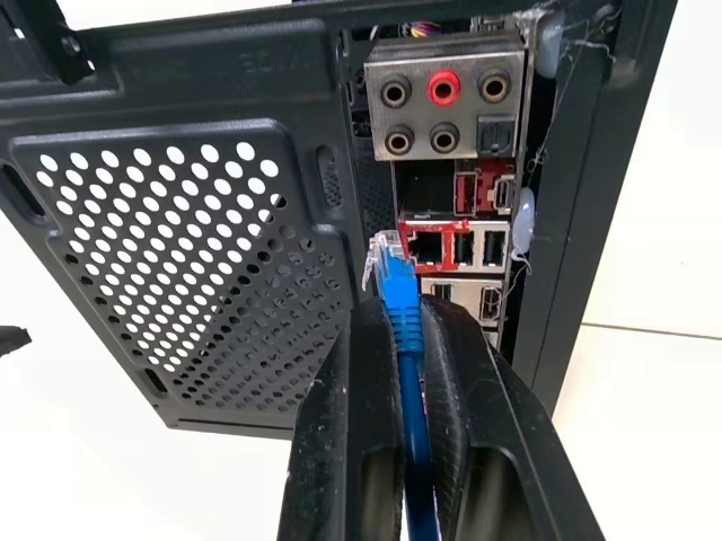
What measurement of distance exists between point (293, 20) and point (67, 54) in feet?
0.177

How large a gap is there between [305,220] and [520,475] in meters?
0.091

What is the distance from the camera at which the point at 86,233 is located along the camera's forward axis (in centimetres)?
14.7

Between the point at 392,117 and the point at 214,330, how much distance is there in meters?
0.109

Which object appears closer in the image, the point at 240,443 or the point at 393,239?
the point at 393,239

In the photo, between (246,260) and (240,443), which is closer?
(246,260)

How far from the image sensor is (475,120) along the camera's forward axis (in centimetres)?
10.7

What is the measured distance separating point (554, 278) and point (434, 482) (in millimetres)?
81

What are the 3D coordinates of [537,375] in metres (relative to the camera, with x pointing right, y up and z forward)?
(0.065, -0.038, 0.159)

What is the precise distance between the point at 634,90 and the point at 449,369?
71 millimetres

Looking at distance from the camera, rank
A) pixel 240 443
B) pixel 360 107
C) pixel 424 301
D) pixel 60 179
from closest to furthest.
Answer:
pixel 424 301
pixel 360 107
pixel 60 179
pixel 240 443

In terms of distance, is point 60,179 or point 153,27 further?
point 60,179

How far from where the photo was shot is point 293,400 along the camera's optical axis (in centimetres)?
19.9

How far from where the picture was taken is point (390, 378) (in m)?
0.065

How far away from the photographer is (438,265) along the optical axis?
0.140 meters

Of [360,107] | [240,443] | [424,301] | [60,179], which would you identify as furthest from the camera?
[240,443]

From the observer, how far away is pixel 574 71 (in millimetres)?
91

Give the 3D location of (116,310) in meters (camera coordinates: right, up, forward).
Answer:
(-0.093, -0.015, 0.173)

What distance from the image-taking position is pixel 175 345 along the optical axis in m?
0.182

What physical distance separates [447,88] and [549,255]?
54mm

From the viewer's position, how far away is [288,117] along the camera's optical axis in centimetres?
11.1

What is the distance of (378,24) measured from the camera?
0.096 meters

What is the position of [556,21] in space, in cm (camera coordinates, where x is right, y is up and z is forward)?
(4.0, 5.0, 8.9)
